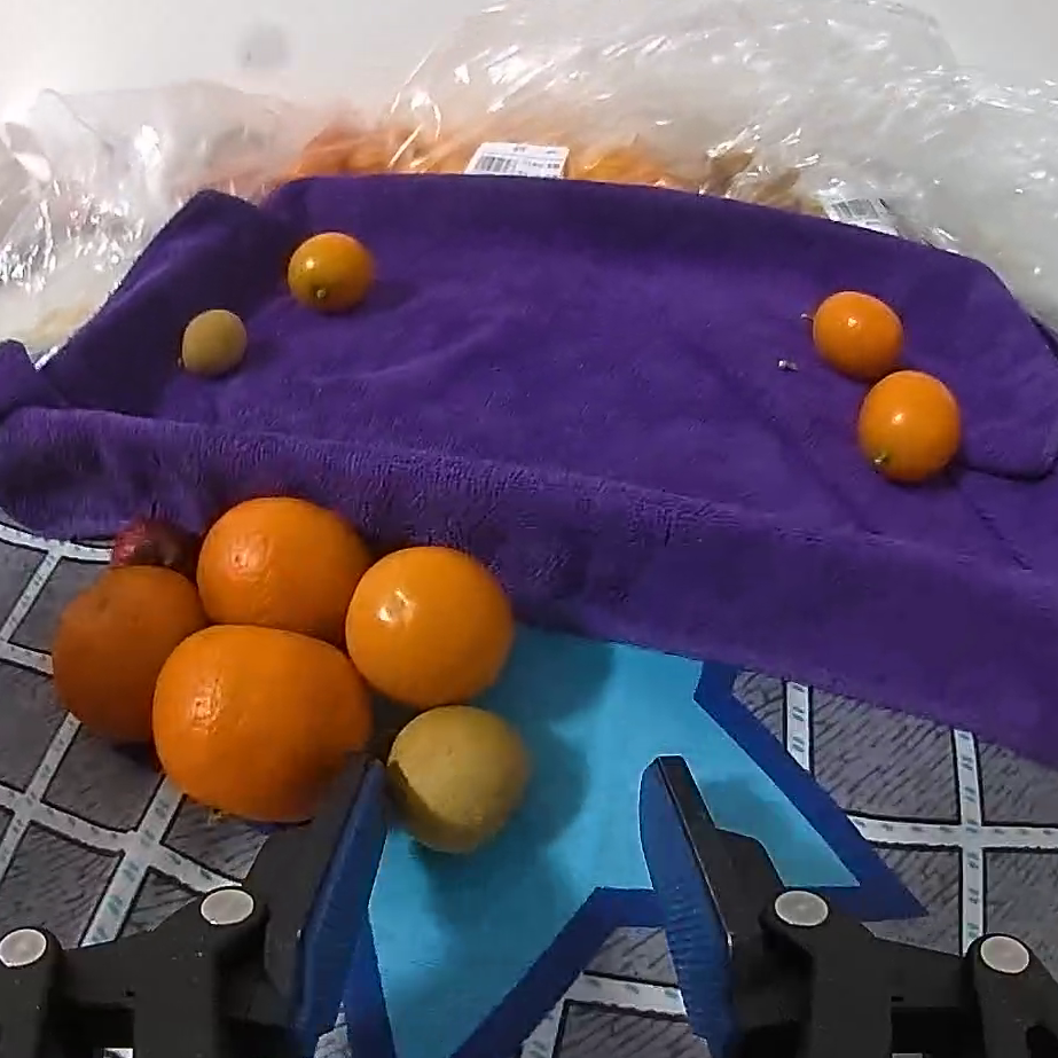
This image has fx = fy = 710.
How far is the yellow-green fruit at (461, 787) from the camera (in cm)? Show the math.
Actual size ≈ 2.6 cm
Opposite edges: (446, 706), (474, 852)
Size in the image = √((474 − 446)² + (852 − 706)²) = 149 px
Distance from the camera = focal length × actual size ÷ size in the image = 710 × 2.6 ÷ 149 = 12.4 cm
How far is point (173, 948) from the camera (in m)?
0.07
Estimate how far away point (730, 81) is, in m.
0.29
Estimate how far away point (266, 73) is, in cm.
38.7
